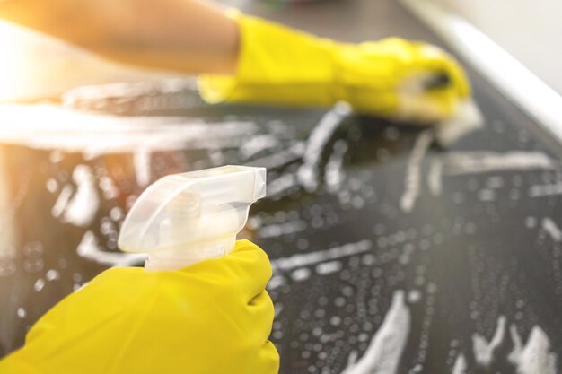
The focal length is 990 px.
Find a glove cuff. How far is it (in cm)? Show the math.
Position in the image: (276, 68)
Opposite edges: (200, 75), (333, 65)
Size in the image = sqrt((333 - 200)**2 + (75 - 65)**2) = 133 px
Actual size ~ 12.4 cm
Distance from the camera = focal length * actual size / size in the image = 990 * 12.4 / 133 = 92.3 cm
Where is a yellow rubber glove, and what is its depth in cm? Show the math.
Position in the image: (339, 75)
Opposite edges: (202, 75), (469, 86)
Size in the image = sqrt((469 - 202)**2 + (86 - 75)**2) = 267 px
Actual size ~ 24.8 cm
Distance from the camera = focal length * actual size / size in the image = 990 * 24.8 / 267 = 92.0 cm
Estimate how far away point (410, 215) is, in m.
0.795
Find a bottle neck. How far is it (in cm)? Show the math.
Position in the image: (188, 255)
Opposite edges: (144, 265), (235, 242)
Size in the image = sqrt((235 - 144)**2 + (265 - 242)**2) = 94 px
Actual size ~ 5.6 cm
Distance from the camera = focal length * actual size / size in the image = 990 * 5.6 / 94 = 59.0 cm
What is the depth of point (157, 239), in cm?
57.8
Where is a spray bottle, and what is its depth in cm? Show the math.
Position in the image: (191, 216)
Opposite edges: (123, 250), (265, 178)
Size in the image = sqrt((265 - 123)**2 + (250 - 178)**2) = 159 px
Actual size ~ 9.3 cm
Distance from the camera = focal length * actual size / size in the image = 990 * 9.3 / 159 = 57.9 cm
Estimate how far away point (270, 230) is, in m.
0.780
